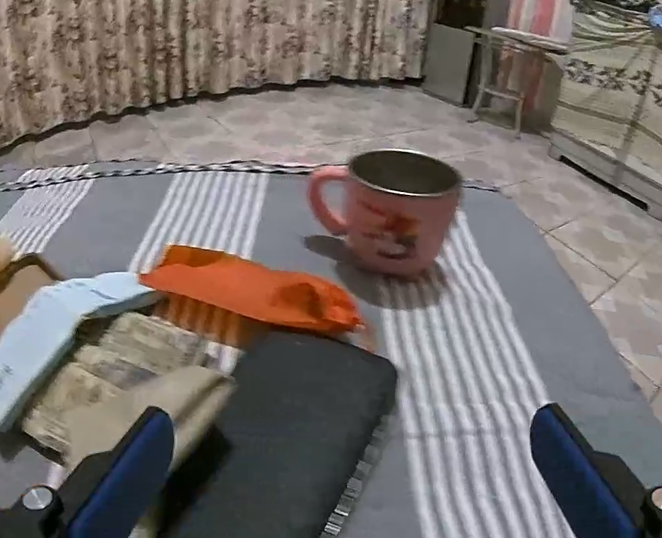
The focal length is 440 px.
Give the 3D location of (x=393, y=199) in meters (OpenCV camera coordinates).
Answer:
(0.037, -0.041, 0.253)

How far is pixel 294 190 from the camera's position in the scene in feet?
1.267

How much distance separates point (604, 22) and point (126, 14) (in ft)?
7.456

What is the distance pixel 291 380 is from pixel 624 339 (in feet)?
3.592

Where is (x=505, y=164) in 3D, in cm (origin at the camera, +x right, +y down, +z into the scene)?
(77.9, -47.3, 180.9)

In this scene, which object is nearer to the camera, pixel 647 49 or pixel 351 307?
pixel 351 307

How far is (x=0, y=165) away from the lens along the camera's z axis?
1.613m

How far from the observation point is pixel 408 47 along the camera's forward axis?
104.81 inches

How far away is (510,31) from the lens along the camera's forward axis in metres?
2.036

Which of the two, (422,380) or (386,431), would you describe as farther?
(422,380)

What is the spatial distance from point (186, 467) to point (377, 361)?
108 mm

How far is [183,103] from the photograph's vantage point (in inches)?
89.24

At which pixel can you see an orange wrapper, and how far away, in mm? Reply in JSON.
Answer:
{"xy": [249, 289], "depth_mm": 257}

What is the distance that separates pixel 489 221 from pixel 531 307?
4.49 inches

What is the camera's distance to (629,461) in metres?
0.181

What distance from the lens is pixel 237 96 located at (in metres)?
2.377

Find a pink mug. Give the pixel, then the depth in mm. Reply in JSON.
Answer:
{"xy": [398, 219], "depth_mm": 260}

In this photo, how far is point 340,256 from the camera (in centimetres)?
31.5

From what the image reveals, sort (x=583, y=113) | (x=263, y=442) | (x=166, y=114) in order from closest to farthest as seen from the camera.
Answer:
(x=263, y=442) → (x=583, y=113) → (x=166, y=114)
